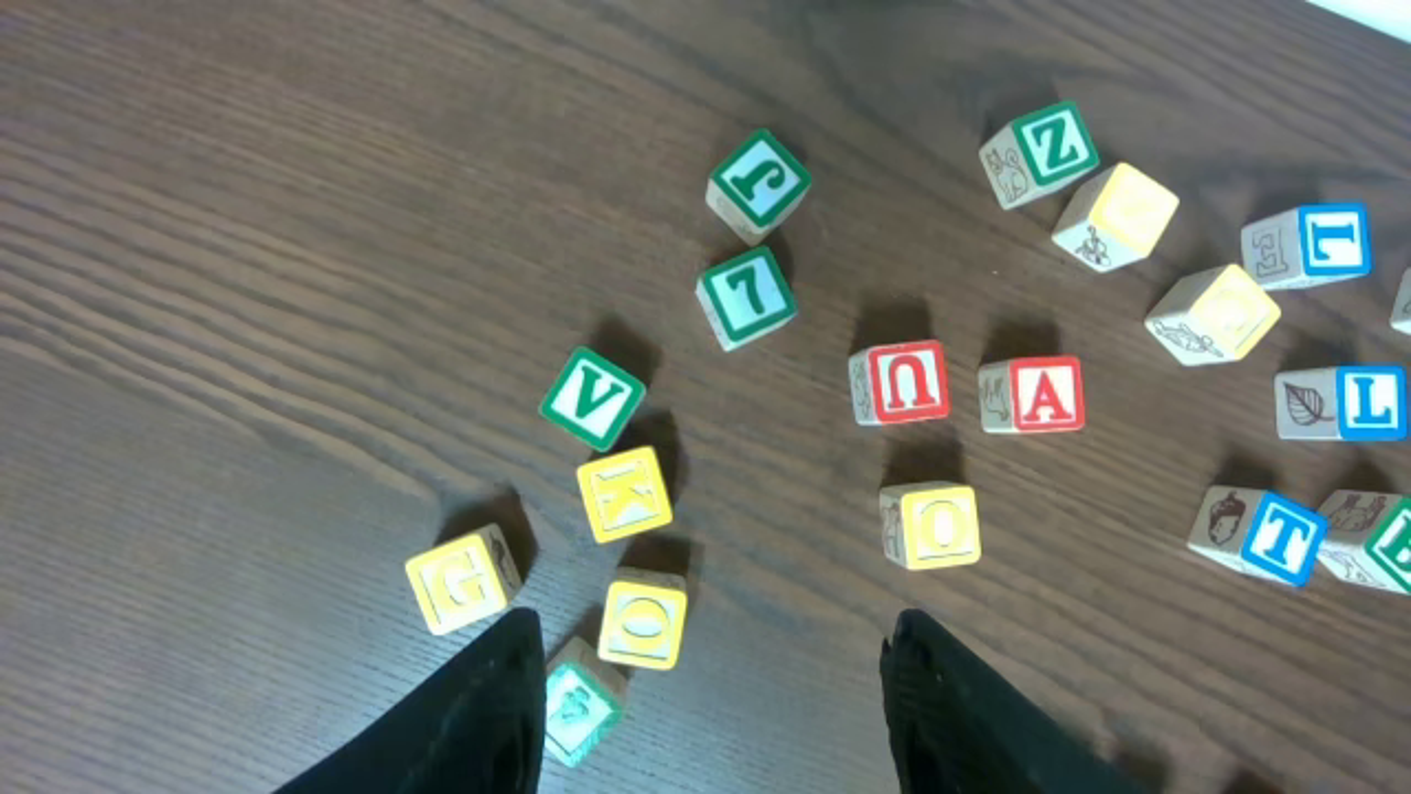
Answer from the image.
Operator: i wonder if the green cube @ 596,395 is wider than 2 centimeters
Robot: yes
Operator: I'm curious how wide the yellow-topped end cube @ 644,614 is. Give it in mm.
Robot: The width across the yellow-topped end cube @ 644,614 works out to 29 millimeters.
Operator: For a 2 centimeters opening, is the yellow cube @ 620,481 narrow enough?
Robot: no
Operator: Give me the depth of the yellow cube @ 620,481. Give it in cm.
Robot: The yellow cube @ 620,481 is at a depth of 27.0 centimeters.
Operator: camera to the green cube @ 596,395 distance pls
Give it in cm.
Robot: The range from the camera to the green cube @ 596,395 is 27.1 centimeters.
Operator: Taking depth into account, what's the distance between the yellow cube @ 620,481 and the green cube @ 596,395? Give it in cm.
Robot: Straight-line distance, the yellow cube @ 620,481 to the green cube @ 596,395: 3.4 centimeters.
